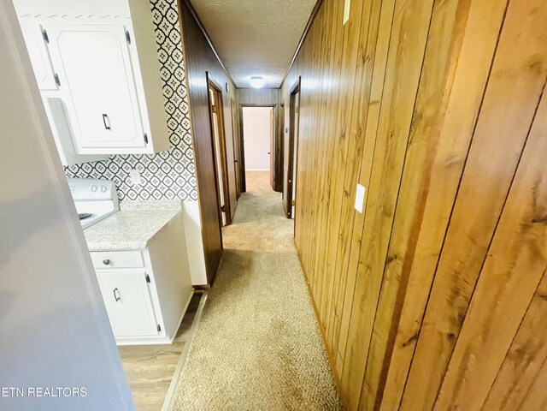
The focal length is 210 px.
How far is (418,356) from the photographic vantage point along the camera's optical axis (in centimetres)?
75

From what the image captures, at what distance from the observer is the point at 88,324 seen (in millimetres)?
578

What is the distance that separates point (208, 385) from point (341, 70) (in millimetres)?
2019

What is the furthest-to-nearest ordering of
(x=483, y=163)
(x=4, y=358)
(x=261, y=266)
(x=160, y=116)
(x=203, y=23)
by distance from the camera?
(x=261, y=266), (x=203, y=23), (x=160, y=116), (x=483, y=163), (x=4, y=358)

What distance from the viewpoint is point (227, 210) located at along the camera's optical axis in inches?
138

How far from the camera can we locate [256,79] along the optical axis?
3779mm

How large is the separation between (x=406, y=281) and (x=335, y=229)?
2.16 ft

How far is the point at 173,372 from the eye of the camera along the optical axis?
142 cm

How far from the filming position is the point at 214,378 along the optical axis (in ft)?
4.46

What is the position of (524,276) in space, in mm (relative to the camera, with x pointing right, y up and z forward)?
(617, -173, 528)

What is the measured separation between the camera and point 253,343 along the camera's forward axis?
5.22ft

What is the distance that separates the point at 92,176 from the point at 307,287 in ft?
6.99

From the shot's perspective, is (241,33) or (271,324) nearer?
(271,324)

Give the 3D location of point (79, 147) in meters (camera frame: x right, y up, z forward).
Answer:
(-1.27, 0.38, 1.41)

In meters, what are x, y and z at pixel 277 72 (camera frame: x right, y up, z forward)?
(0.06, 2.15, 3.47)

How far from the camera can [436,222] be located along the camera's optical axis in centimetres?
62

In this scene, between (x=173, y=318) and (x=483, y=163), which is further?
(x=173, y=318)

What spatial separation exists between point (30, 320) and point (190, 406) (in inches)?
47.5

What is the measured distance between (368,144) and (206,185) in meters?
1.59

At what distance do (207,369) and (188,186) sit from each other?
133 centimetres

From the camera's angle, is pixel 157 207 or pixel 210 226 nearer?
pixel 157 207

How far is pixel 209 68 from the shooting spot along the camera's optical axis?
2.32 meters

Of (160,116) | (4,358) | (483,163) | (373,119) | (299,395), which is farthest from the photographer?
(160,116)
